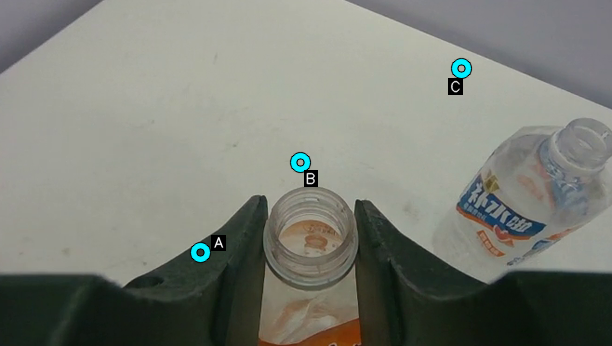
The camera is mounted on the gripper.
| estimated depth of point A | 9.5 cm |
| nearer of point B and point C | point B |
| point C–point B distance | 24.8 cm |
